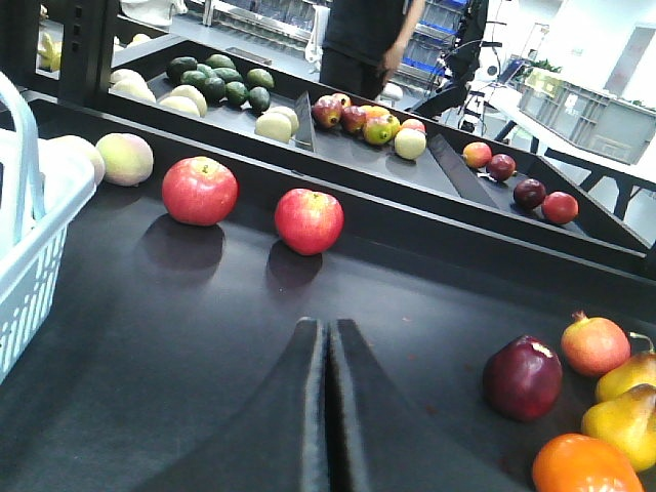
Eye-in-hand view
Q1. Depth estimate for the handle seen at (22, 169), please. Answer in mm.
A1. From the viewpoint of this photo, the handle seen at (22, 169) is 286 mm away.

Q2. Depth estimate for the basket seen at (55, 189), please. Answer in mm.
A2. From the viewpoint of this photo, the basket seen at (55, 189) is 383 mm away.

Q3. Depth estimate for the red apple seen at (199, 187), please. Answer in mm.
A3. From the viewpoint of this photo, the red apple seen at (199, 187) is 661 mm away.

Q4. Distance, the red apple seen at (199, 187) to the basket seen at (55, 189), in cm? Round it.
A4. The distance of the red apple seen at (199, 187) from the basket seen at (55, 189) is about 28 cm.

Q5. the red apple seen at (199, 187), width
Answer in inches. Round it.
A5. The red apple seen at (199, 187) is roughly 4 in across.

